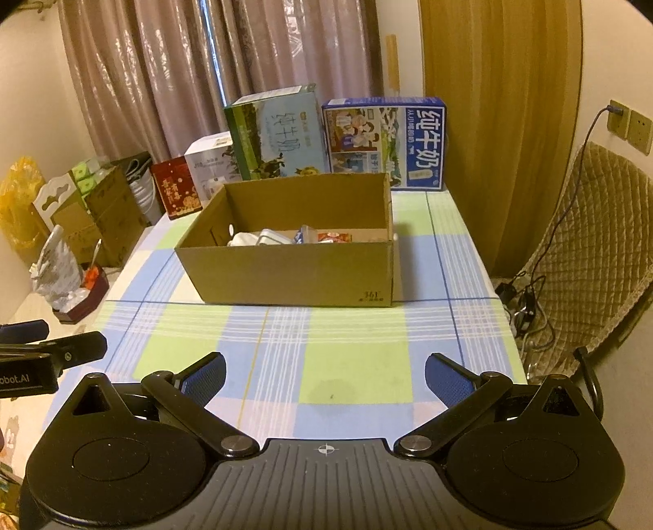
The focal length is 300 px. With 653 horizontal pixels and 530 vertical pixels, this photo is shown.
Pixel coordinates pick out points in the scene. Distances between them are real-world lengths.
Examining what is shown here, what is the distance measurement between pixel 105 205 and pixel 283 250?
123.1cm

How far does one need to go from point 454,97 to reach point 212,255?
68.3 centimetres

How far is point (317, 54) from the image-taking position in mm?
1196

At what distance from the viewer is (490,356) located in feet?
1.268

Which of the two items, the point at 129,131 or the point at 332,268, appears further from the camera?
the point at 129,131

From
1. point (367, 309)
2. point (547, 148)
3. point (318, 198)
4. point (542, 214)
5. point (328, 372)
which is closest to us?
point (328, 372)

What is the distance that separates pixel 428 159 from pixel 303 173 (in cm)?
30.2

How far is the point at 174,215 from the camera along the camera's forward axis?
77.0 centimetres

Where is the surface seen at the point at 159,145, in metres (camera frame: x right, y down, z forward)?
(-0.984, -0.799, 1.464)

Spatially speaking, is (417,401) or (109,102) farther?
(109,102)

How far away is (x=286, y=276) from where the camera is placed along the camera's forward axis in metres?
0.453

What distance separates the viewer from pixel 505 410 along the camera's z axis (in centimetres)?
7.5

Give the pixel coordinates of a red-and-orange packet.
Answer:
(334, 238)

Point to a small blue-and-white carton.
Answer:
(305, 236)

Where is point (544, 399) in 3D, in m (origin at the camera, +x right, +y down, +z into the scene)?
(0.059, 0.032, 0.063)

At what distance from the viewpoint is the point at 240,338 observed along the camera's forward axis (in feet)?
1.544

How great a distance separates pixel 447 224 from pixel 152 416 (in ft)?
2.126

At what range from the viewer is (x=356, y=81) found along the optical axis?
4.252ft

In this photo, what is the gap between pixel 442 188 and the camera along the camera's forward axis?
711mm
